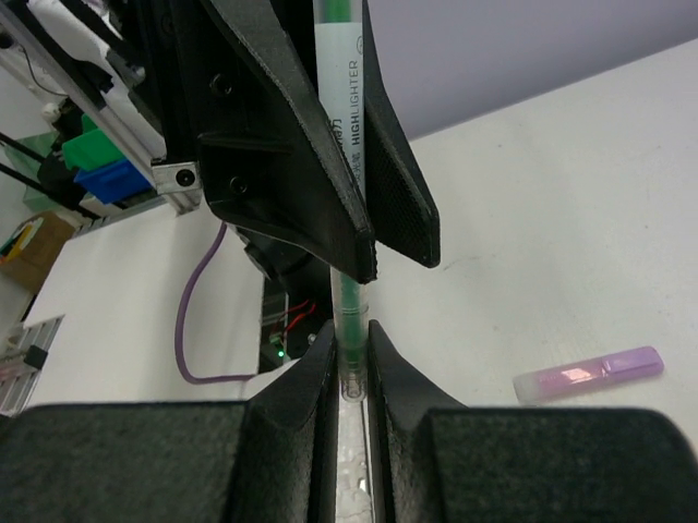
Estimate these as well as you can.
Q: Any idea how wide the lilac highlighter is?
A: Roughly 2.5 centimetres.
